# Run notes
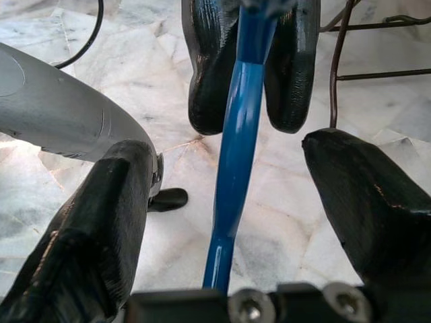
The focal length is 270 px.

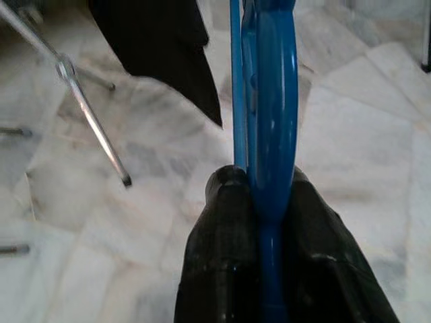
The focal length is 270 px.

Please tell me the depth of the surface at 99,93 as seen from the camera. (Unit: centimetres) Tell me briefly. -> Along the camera's viewing axis, the surface at 99,93 is 107.1 centimetres out.
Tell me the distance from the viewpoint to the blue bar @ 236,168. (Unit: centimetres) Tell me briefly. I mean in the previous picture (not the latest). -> The blue bar @ 236,168 sits 8.3 centimetres from the camera.
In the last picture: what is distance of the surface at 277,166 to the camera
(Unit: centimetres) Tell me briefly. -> The surface at 277,166 sits 6.0 centimetres from the camera.
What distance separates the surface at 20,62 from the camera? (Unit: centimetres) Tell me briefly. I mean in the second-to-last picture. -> The surface at 20,62 lies at roughly 25.6 centimetres from the camera.
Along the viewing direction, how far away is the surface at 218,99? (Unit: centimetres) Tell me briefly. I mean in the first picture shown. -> The surface at 218,99 lies at roughly 10.0 centimetres from the camera.
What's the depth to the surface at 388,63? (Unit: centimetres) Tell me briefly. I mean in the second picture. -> The estimated depth of the surface at 388,63 from the camera is 96.5 centimetres.
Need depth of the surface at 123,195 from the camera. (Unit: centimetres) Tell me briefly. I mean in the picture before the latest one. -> The surface at 123,195 is at a depth of 6.5 centimetres.
